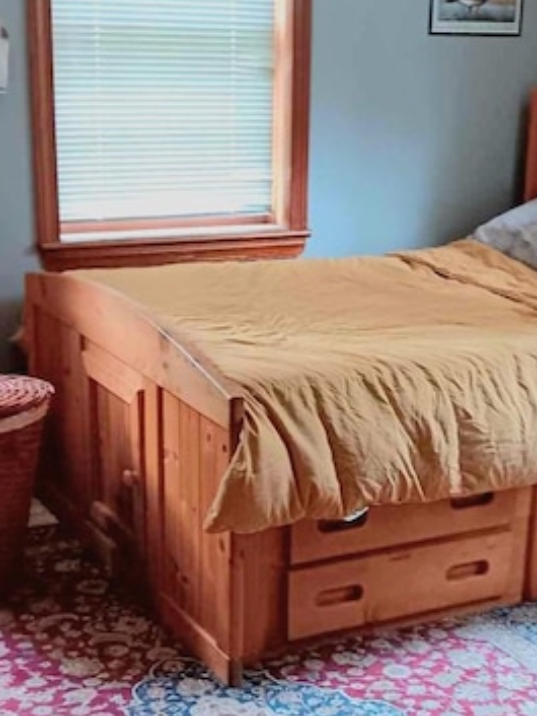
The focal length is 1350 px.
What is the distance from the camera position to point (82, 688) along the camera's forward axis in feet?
10.1

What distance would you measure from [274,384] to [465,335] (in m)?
0.70

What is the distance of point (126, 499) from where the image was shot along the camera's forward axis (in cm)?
362

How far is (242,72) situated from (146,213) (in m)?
0.57

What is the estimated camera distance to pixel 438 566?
3.37 metres

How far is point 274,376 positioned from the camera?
3.08 metres

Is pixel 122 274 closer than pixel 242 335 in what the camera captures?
No

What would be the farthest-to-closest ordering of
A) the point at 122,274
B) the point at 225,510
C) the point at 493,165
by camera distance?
1. the point at 493,165
2. the point at 122,274
3. the point at 225,510

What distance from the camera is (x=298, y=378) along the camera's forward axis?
3.08 metres

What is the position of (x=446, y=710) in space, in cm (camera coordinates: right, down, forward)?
(40, 80, 299)

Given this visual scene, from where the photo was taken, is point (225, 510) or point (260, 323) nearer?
point (225, 510)

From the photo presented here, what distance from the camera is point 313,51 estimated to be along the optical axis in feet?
14.9

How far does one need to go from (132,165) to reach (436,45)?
3.82 ft

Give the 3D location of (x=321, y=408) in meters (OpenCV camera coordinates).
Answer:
(0.12, 0.12, 3.06)

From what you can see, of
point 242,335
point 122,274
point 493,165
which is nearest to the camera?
point 242,335

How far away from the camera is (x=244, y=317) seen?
12.0 feet

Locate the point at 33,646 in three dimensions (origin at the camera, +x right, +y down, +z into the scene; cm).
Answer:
(-58, 71, 330)

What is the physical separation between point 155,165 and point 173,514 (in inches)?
60.7

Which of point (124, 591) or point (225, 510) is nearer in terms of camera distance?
point (225, 510)

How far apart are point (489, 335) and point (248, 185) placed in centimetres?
140

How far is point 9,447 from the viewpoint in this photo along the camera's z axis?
3.46 metres

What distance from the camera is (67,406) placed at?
4.00 meters

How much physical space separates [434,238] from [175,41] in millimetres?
1180
